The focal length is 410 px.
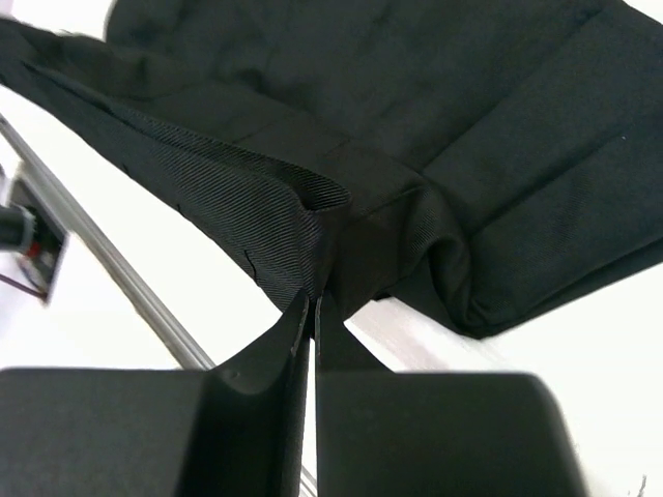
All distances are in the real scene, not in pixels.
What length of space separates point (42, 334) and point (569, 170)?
0.64 metres

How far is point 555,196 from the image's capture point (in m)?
0.22

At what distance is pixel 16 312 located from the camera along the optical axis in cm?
59.6

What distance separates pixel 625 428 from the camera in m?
0.20

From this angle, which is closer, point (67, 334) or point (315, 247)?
point (315, 247)

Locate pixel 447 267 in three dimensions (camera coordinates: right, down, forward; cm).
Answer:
(6.2, 0.7, 22.8)

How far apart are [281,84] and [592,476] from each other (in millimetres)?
331

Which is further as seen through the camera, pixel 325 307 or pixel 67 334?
pixel 67 334

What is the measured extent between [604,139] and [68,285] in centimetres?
57.5

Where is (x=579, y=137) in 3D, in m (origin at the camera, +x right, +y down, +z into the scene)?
(0.131, -0.063, 0.218)

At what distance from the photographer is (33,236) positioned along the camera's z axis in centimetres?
54.8

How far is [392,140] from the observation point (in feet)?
0.90

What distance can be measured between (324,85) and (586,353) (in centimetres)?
24.8

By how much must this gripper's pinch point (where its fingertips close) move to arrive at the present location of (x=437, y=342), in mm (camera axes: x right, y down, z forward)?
(70, 39, 108)

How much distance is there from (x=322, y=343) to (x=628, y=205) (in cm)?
18.6

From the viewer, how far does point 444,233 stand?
0.709 feet

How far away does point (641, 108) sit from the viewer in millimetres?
205

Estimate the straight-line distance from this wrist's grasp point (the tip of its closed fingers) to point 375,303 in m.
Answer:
0.14

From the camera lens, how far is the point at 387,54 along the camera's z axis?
0.925 ft

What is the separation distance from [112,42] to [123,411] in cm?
56.1

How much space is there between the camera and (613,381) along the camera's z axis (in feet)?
0.68

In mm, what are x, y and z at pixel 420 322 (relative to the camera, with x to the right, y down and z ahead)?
(54, 44, 264)

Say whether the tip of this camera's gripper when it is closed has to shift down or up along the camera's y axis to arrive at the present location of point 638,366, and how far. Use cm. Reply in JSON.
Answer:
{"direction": "down", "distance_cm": 3.9}

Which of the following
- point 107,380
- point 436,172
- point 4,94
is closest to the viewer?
point 107,380

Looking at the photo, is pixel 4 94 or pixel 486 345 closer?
pixel 486 345

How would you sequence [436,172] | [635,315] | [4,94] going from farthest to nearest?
1. [4,94]
2. [436,172]
3. [635,315]

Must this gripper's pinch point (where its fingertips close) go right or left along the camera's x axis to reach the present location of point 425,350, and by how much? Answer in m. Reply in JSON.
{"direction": "right", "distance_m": 0.064}
